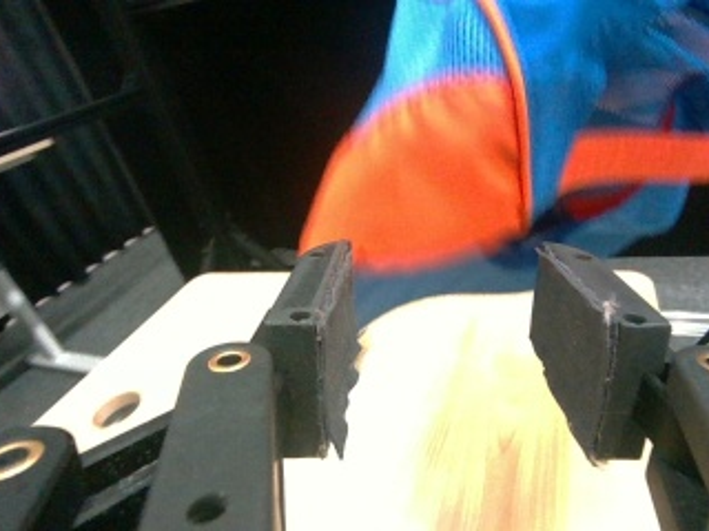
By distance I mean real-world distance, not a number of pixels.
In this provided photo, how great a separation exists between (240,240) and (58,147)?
118.3 cm

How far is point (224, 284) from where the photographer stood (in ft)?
2.281

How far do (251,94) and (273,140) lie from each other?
0.151m

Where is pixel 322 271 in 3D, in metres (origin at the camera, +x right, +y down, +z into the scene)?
(-0.006, 0.001, 0.093)

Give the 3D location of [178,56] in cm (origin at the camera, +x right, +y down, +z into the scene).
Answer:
(-51.6, -61.9, 147.2)

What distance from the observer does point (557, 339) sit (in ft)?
0.297

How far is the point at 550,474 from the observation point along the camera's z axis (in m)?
0.325

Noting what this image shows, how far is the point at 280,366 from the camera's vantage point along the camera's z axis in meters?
0.077

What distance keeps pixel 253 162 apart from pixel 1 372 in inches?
46.28

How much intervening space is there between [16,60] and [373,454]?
2.501m

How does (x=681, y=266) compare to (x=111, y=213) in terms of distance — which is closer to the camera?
(x=681, y=266)

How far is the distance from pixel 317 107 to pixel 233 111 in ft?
0.903

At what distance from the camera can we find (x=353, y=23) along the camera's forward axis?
4.225 ft

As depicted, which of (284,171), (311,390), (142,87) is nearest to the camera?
(311,390)

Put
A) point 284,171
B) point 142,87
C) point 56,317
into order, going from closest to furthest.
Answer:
1. point 142,87
2. point 284,171
3. point 56,317

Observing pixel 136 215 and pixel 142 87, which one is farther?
pixel 136 215

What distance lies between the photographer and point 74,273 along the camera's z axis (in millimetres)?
2355

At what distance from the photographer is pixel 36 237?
2198mm

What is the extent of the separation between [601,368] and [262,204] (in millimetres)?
1698

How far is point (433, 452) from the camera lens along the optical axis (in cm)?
36.8

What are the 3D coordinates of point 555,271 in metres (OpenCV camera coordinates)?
(0.039, 0.001, 0.090)

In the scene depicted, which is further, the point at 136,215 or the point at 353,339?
the point at 136,215

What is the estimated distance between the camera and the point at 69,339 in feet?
6.302
